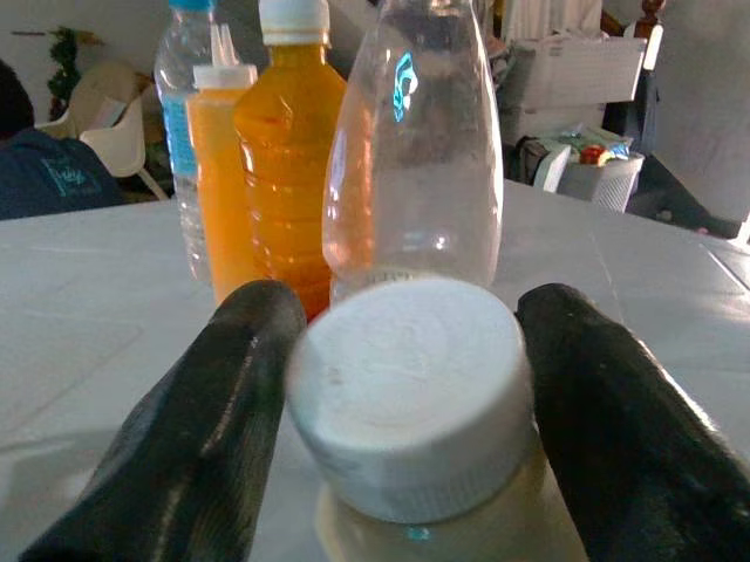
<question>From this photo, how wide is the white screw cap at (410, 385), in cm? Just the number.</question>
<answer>3.7</answer>
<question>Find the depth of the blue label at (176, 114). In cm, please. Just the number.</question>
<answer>33.1</answer>
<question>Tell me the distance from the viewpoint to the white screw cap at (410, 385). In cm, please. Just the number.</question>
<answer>7.2</answer>
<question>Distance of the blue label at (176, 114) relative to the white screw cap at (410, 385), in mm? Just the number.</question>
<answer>322</answer>
